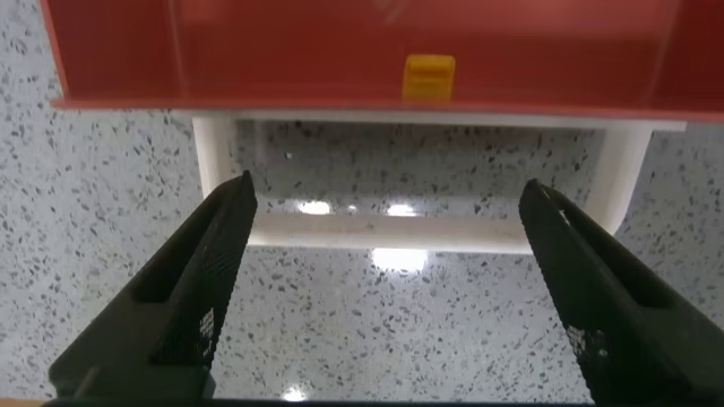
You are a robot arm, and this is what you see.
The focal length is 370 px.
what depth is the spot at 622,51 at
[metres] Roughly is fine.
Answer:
0.14 m
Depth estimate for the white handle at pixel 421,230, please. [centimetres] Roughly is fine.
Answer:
14 cm
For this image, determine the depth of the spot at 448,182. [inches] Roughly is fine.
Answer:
6 in
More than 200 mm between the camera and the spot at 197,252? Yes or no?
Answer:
no
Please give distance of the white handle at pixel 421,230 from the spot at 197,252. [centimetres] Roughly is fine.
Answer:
8 cm
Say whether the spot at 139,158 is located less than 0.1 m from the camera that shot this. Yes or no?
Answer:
no
